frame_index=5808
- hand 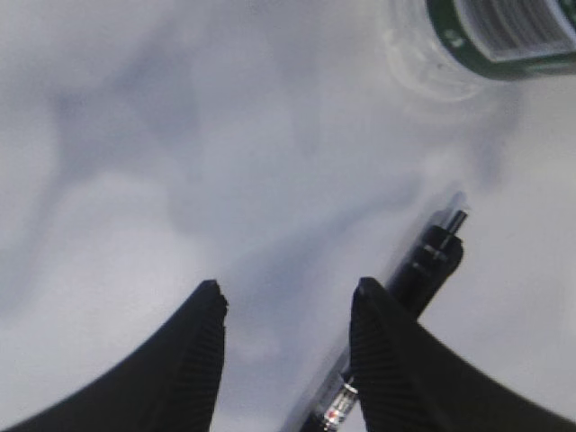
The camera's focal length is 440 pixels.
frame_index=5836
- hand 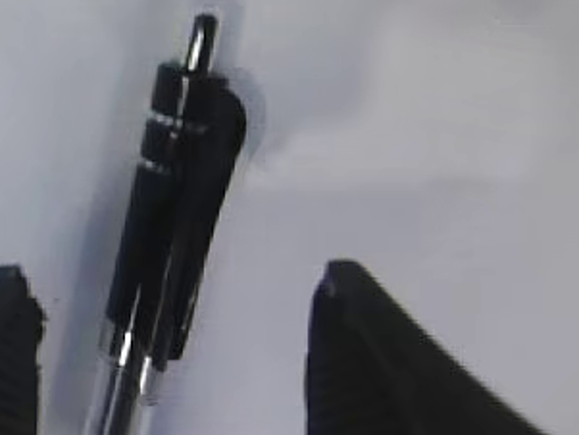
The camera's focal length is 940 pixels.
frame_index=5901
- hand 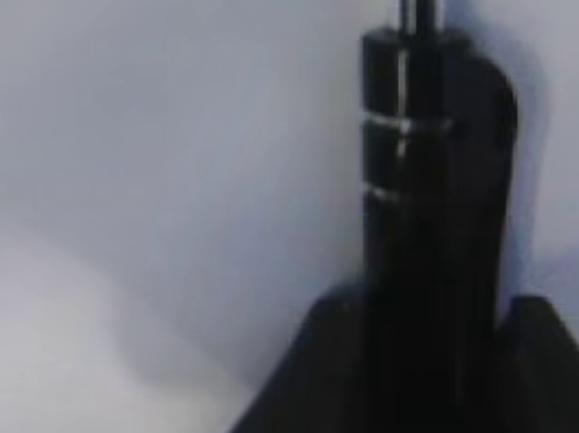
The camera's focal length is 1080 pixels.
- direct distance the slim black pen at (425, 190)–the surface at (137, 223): 0.034 meters.
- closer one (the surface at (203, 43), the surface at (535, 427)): The surface at (535, 427).
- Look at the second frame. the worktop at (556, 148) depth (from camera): 0.175 meters.
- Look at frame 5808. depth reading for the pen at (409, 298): 0.165 meters.
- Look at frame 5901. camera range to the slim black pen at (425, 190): 0.106 meters.
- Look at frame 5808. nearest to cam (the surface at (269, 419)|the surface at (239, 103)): The surface at (239, 103).
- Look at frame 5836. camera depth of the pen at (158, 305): 0.156 meters.
